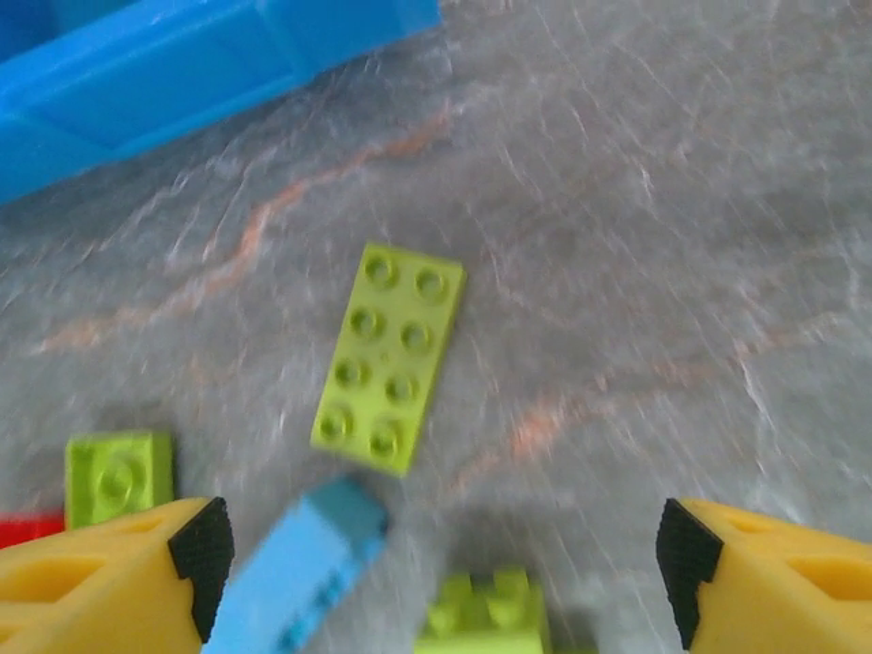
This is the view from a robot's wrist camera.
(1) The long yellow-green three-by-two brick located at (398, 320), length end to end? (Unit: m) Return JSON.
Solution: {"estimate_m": 0.063}
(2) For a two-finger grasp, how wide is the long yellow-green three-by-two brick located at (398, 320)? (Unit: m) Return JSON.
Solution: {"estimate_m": 0.031}
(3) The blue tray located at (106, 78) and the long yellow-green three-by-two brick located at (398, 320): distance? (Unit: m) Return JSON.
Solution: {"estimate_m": 0.099}
